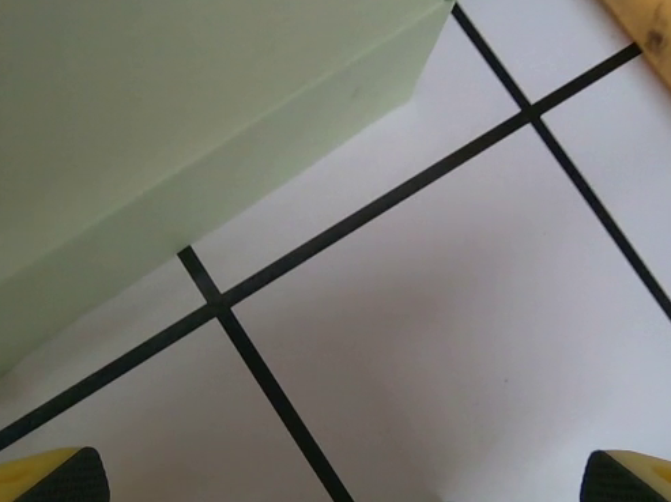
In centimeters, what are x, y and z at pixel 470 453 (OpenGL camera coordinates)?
(3.3, -5.0, -12.9)

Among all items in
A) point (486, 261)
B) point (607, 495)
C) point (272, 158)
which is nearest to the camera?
point (607, 495)

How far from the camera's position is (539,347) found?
0.137 m

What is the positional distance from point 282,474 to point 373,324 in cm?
4.2

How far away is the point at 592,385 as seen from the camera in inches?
5.36

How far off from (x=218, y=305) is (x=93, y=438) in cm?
4.1

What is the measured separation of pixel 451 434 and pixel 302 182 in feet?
0.240

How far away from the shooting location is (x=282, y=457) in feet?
0.407

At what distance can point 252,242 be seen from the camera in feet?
0.441

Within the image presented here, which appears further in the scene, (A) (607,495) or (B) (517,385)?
(B) (517,385)

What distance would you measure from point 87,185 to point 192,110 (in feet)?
0.074

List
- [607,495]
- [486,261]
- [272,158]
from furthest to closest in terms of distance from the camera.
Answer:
[486,261]
[272,158]
[607,495]

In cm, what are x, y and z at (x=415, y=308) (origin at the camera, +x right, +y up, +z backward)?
(2.0, -1.5, -13.5)

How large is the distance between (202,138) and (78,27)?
3.0 cm

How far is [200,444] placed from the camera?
0.123 m

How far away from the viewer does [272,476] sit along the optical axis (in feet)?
0.403

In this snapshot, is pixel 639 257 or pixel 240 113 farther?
pixel 639 257

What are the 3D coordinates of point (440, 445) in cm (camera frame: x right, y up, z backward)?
(2.6, -4.7, -12.9)

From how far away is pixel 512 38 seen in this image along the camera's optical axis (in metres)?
0.156

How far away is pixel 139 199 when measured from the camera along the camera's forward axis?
9.5 centimetres

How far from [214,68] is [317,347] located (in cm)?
6.7

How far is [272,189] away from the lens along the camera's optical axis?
0.449ft

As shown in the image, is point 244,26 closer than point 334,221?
Yes
